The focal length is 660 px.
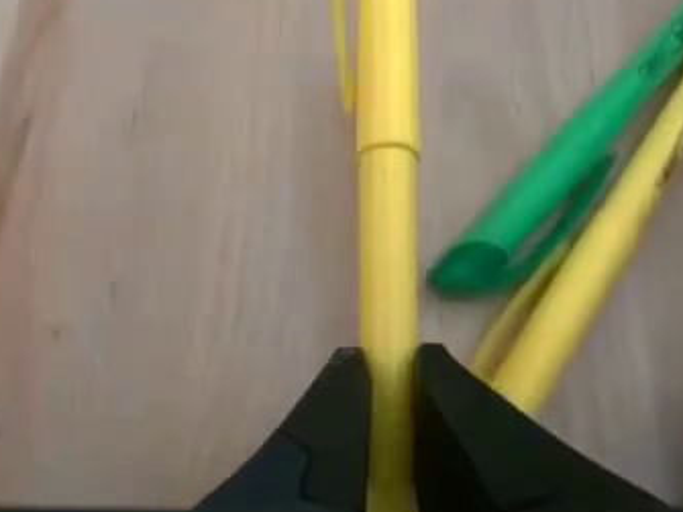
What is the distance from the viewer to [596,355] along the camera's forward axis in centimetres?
13.9

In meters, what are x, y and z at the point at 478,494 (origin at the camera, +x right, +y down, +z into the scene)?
(0.014, 0.024, 0.066)

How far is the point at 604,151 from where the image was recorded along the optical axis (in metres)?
0.154

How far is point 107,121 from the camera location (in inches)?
5.70

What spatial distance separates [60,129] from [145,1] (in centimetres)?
3.9

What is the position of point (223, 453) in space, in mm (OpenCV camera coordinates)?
(-22, 37, 123)

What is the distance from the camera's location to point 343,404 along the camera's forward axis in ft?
0.265

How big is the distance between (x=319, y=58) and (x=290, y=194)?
37 mm

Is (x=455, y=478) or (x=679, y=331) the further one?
(x=679, y=331)

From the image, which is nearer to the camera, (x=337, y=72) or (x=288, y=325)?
(x=288, y=325)

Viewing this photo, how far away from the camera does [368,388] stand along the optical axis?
88 millimetres

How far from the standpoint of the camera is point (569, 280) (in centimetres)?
13.6

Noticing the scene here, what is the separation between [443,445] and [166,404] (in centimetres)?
6.6

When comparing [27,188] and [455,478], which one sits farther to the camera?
[27,188]

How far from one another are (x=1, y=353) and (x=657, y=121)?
0.152 m

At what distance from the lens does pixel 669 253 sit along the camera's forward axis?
0.150 meters

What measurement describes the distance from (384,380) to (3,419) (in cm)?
7.5

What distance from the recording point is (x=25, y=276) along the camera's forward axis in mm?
130

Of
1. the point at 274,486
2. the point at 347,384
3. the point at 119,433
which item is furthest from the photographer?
the point at 119,433

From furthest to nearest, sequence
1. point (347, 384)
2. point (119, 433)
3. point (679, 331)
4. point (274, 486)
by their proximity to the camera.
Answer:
point (679, 331), point (119, 433), point (347, 384), point (274, 486)

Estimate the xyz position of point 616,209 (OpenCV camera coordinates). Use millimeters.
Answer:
(59, -10, 145)

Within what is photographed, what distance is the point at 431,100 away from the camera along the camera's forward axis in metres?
0.157

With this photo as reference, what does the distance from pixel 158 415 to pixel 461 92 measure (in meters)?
0.100
